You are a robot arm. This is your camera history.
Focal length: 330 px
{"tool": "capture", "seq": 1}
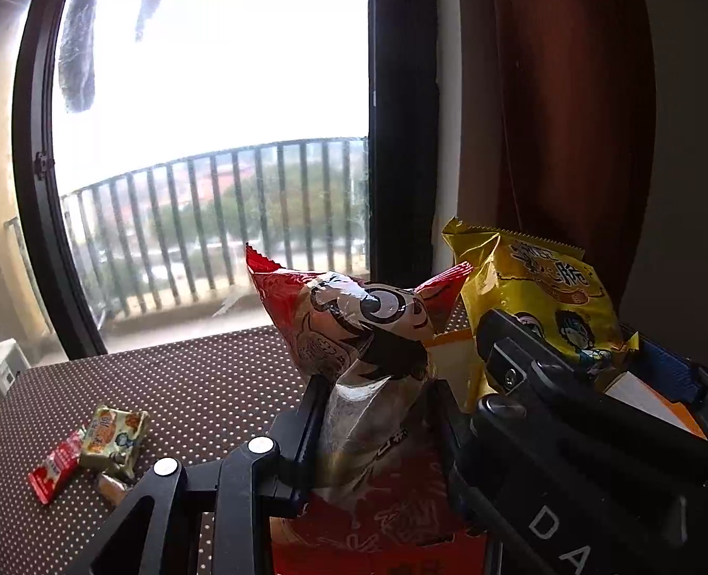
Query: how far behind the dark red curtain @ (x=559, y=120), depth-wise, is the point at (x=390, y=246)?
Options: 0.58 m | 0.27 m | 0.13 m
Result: 0.27 m
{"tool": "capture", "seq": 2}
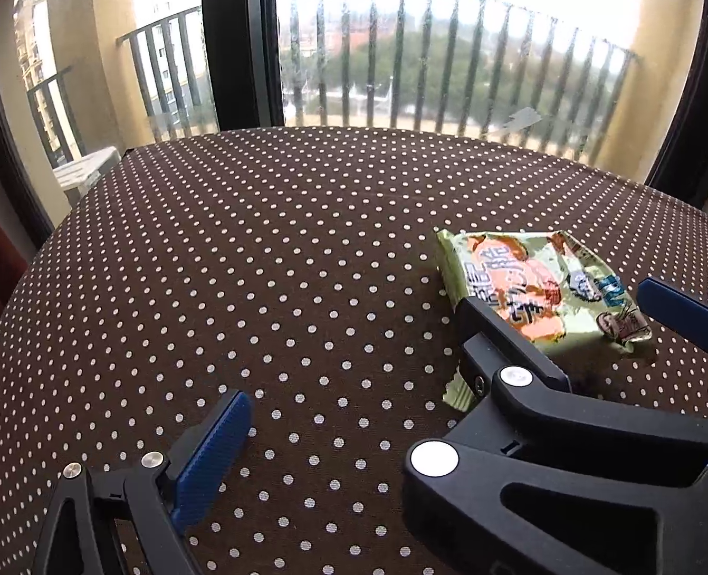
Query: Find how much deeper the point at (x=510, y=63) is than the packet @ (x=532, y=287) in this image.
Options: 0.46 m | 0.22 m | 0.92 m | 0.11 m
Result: 0.22 m
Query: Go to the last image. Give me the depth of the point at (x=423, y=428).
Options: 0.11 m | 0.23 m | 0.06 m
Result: 0.11 m
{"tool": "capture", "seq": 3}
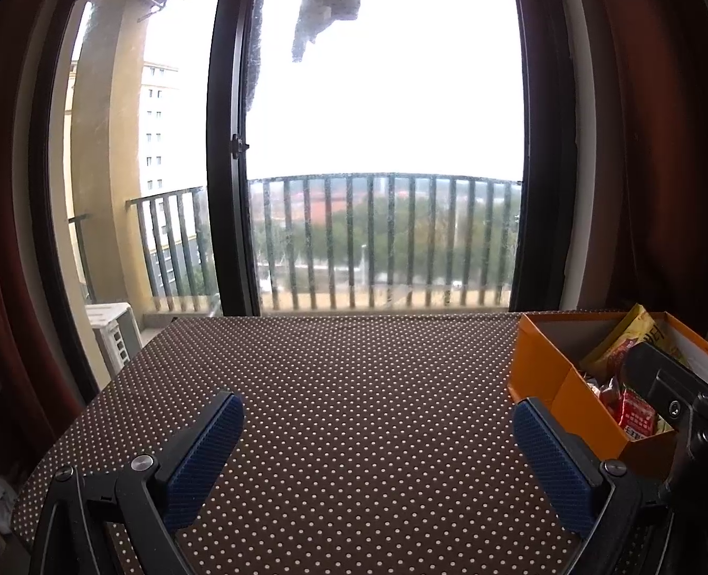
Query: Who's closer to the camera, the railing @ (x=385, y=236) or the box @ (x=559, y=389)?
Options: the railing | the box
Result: the box
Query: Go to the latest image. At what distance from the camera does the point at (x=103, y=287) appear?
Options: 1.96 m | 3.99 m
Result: 1.96 m
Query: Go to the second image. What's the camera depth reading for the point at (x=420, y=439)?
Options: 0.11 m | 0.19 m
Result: 0.11 m
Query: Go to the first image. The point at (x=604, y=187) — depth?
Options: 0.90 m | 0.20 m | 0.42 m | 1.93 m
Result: 0.42 m
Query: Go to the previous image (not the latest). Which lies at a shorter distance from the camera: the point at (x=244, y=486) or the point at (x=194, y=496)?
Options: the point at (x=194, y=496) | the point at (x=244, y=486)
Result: the point at (x=194, y=496)
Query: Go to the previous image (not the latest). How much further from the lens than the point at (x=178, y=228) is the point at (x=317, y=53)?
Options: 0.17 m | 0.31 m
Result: 0.17 m
